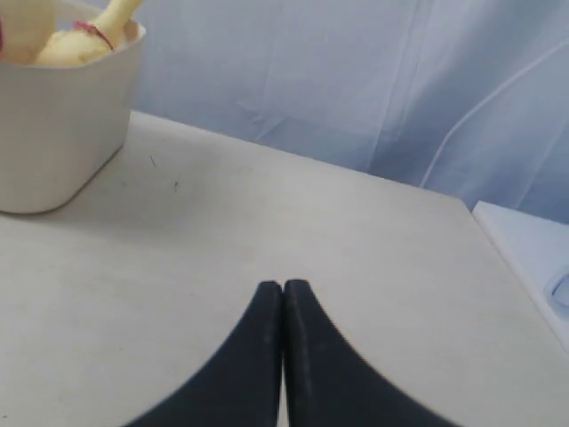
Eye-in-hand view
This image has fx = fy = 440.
In camera coordinates, the point at <79, 131> has a depth of 395 mm.
The camera depth at the point at <152, 165> is 541 mm.
Judging by eye, the point at <554, 189> is 781 mm from the camera.
The picture puts the point at <544, 144> at a depth of 744 mm.
The point at <411, 226> has a depth from the camera of 591 mm.
Seen from the camera, the point at <458, 279> lies at a depth of 511 mm.
The point at <249, 118> and the point at <411, 226> sit about 341 mm from each other.
The direct distance between the point at <79, 131> and the point at <458, 279> works out to 431 mm.
